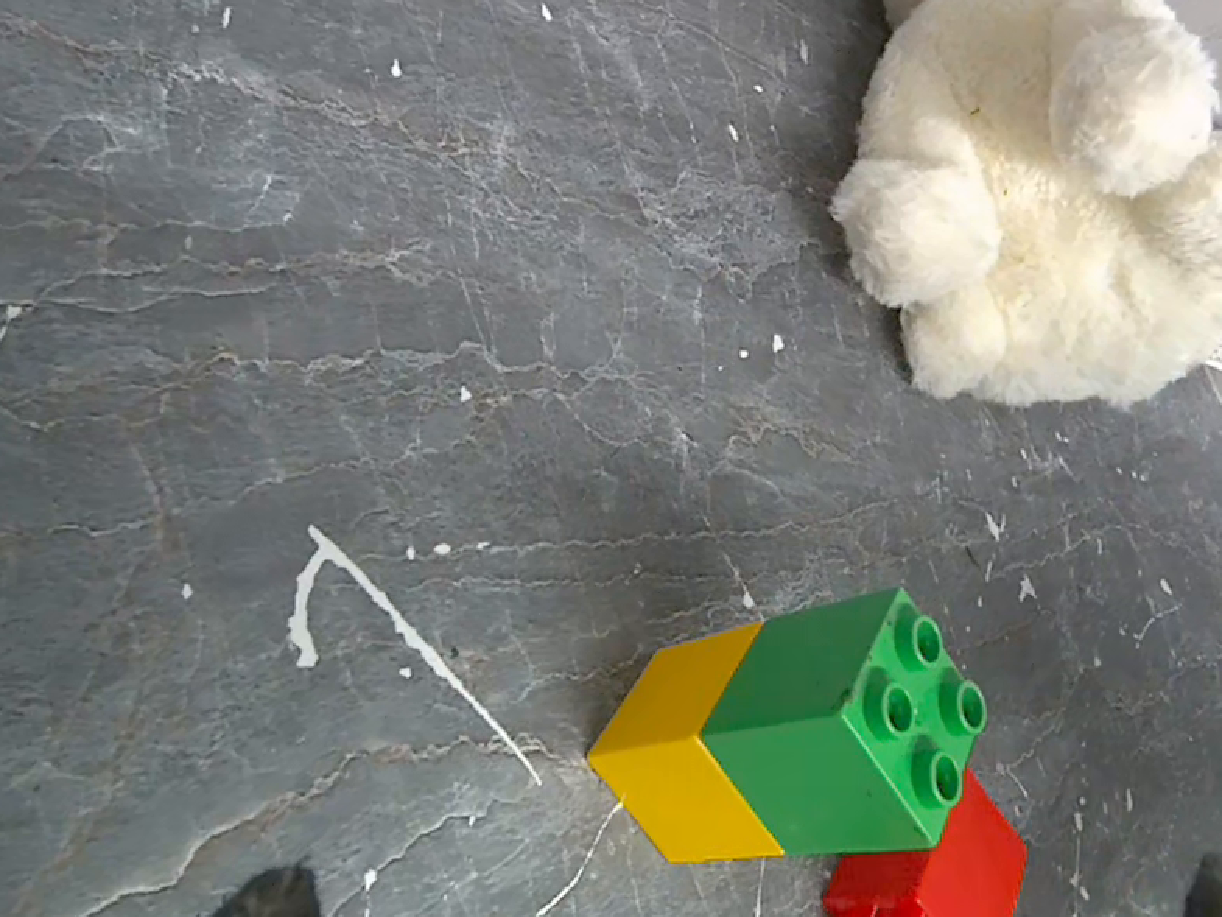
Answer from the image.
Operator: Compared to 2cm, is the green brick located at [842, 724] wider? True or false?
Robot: true
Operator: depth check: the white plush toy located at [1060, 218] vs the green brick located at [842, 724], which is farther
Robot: It would be the white plush toy.
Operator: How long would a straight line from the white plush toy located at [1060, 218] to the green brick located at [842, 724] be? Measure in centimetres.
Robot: I get 21.2cm.
